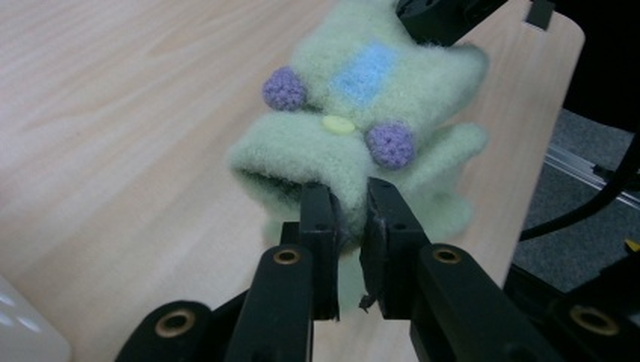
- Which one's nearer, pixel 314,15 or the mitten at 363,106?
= mitten at 363,106
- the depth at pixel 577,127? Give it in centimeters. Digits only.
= 109.3
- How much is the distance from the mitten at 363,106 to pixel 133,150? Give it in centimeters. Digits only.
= 13.9
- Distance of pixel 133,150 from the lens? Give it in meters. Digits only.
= 0.179
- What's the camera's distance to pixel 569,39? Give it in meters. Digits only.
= 0.275
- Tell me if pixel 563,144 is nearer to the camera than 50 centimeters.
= Nope
